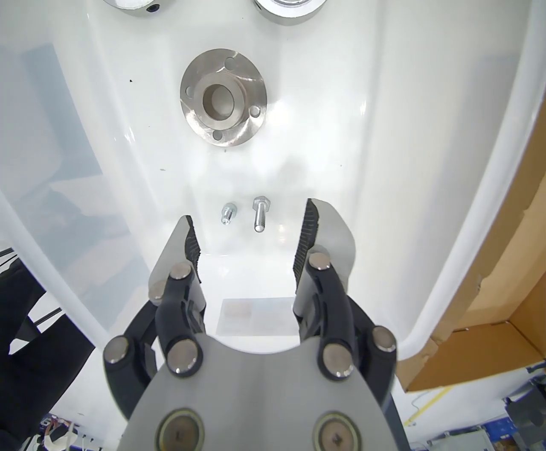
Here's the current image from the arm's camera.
Q1. Let's figure out how wide the round flange at pixel (x=219, y=113) is.
[A] 0.031 metres
[B] 0.055 metres
A1. [B] 0.055 metres

Q2. From where the camera stands, is the round flange at pixel (x=219, y=113) or the bolt at pixel (x=230, y=210) closer?
[A] the bolt
[B] the round flange
A2. [B] the round flange

